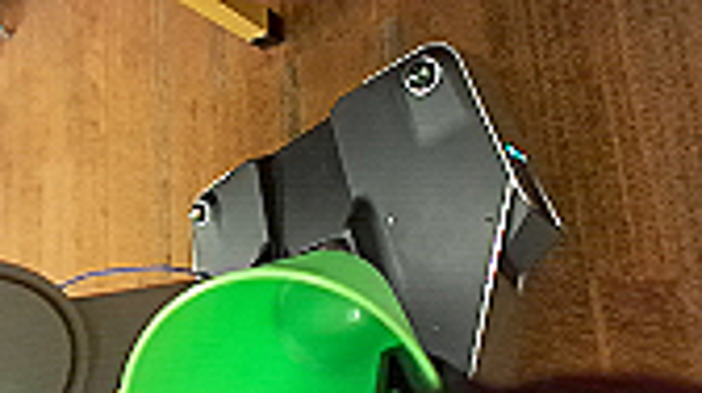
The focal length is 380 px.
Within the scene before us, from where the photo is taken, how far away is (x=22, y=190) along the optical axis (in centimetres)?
202.6

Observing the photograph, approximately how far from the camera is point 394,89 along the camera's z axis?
564 mm

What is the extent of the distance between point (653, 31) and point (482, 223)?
0.49m

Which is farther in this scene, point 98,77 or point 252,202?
point 98,77

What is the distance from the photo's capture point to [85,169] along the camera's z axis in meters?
1.67

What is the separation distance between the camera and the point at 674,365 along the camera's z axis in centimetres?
60.6

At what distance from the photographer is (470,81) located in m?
0.50

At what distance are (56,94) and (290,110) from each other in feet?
5.17

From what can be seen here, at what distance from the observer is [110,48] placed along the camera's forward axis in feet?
5.31

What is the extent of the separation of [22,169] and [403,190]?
2.40 meters

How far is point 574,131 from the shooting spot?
26.86 inches

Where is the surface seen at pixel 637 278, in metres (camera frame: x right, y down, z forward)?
(0.482, 0.137, 0.633)

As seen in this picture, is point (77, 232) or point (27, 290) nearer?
point (27, 290)

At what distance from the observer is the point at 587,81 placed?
26.59 inches

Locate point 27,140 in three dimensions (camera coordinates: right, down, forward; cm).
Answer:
(-174.6, -30.6, 203.4)

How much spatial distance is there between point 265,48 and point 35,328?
3.325ft

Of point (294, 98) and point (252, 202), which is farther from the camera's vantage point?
point (294, 98)

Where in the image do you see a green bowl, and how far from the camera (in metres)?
[273, 336], 0.181 metres
